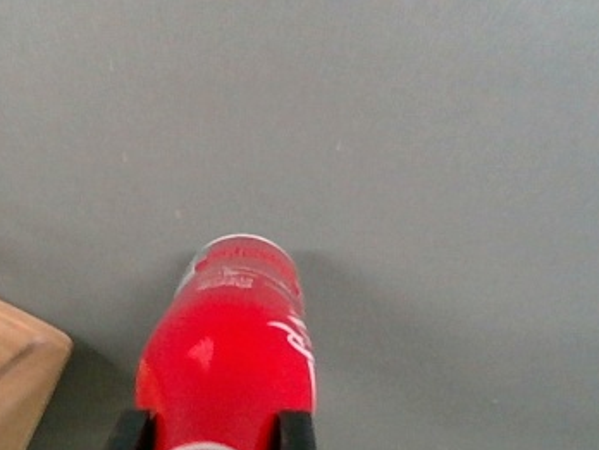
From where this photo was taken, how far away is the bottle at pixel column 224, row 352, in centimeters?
17.2 cm

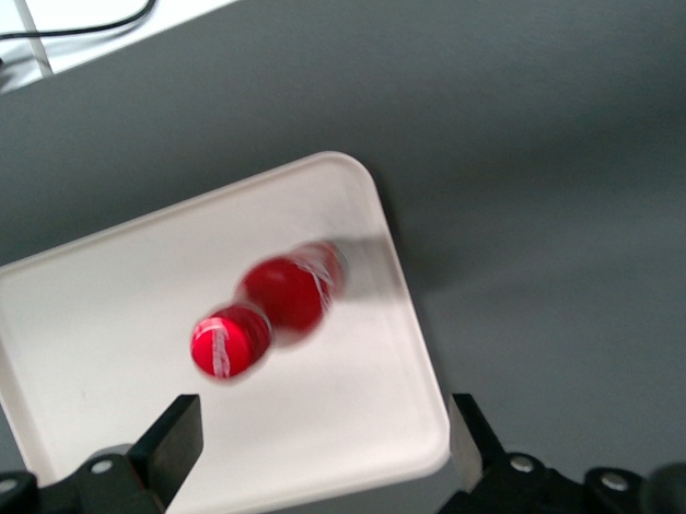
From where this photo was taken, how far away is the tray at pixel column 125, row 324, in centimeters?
36.2 cm

